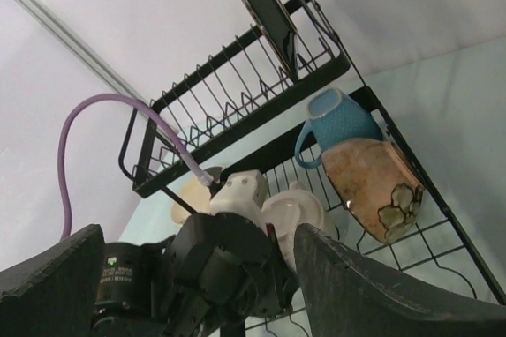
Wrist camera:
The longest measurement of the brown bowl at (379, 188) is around 0.114 m.
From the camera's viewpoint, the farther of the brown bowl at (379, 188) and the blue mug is the blue mug.
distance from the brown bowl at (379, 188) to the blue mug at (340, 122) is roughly 0.133 m
